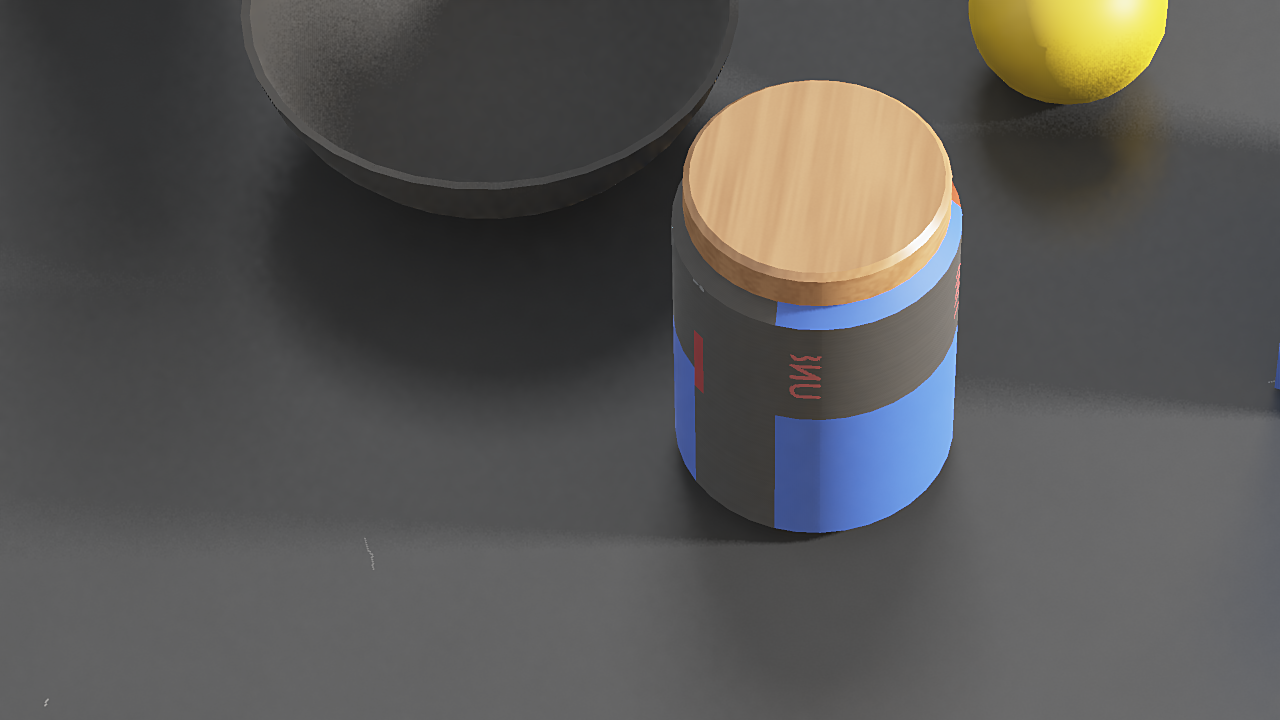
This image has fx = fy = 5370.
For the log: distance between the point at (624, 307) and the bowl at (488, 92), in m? Approximately 0.10 m.
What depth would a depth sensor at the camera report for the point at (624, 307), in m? That's 1.76 m.
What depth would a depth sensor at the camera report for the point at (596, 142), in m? It's roughly 1.80 m from the lens.
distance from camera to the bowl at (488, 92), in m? 1.82 m.
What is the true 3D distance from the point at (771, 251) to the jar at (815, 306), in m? Close to 0.02 m.
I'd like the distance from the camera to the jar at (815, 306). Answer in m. It's roughly 1.61 m from the lens.
